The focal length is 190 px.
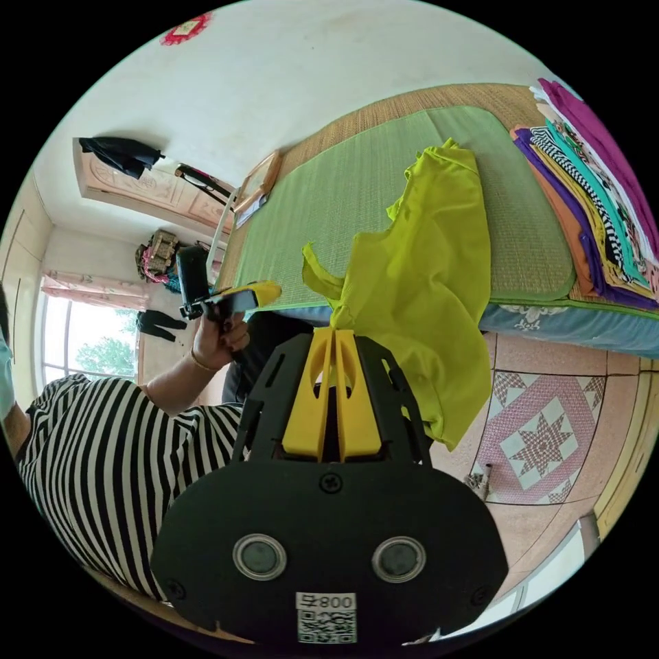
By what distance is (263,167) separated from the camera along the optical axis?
0.896m

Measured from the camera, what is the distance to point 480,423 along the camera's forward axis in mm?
645

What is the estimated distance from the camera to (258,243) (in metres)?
0.824

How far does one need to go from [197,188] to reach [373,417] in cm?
219.3

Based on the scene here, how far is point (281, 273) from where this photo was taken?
25.38 inches

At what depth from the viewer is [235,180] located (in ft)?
3.650

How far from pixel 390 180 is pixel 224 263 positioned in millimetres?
1080

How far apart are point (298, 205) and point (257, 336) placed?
1.783 ft

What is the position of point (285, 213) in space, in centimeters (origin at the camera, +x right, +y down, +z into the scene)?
(-20.3, -52.9, 72.0)

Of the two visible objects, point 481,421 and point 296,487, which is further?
point 481,421

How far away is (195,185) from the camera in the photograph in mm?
1067

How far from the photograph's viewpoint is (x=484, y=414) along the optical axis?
2.100 ft

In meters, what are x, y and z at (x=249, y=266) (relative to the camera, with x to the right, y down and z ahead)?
(-0.393, -0.328, 0.832)

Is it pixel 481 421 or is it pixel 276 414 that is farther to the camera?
pixel 481 421

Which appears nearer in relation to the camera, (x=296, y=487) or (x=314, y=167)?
(x=296, y=487)

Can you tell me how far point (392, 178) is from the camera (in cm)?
41.3

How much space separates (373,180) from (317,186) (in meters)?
0.265

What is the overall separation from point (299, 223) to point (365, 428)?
2.421 feet

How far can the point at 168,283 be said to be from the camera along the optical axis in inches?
90.75

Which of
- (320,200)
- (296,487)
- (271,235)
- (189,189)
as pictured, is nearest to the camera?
(296,487)

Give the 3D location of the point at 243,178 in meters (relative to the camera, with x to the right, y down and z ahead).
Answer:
(-0.687, -1.215, 1.093)

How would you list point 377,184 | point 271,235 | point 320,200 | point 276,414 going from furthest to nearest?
point 271,235
point 320,200
point 377,184
point 276,414

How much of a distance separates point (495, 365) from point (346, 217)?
2.695 ft
